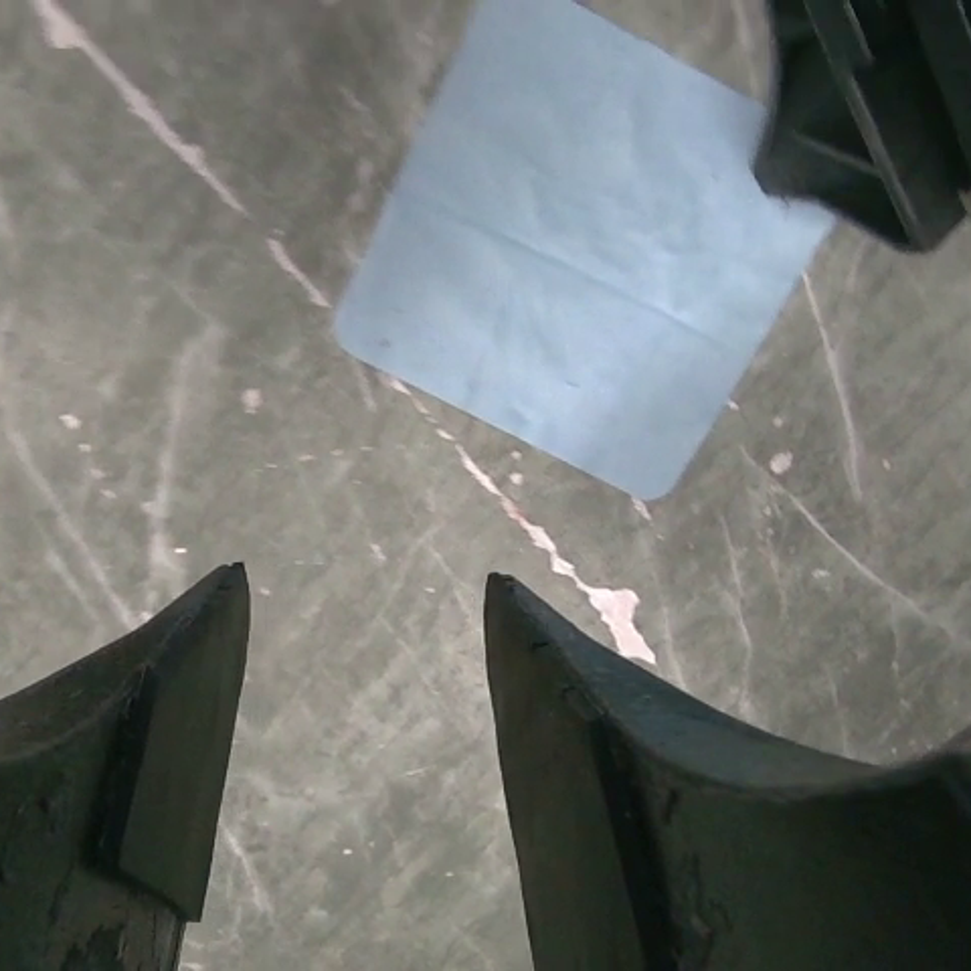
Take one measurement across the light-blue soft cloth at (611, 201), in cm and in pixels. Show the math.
Actual span ≈ 13.4 cm
Edge pixels: (499, 426), (680, 64)
Span in pixels = sqrt((680 - 499)^2 + (426 - 64)^2) = 405 px
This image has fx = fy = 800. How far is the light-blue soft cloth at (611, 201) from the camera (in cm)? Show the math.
Depth = focal length * actual span / span in pixels = 800 * 13.4 / 405 = 26.5 cm
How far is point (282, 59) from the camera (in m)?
0.266
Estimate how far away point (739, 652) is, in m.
0.306
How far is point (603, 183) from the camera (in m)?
0.270
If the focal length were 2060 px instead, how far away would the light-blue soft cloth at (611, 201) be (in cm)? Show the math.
Depth = focal length * actual span / span in pixels = 2060 * 13.4 / 405 = 68.2 cm
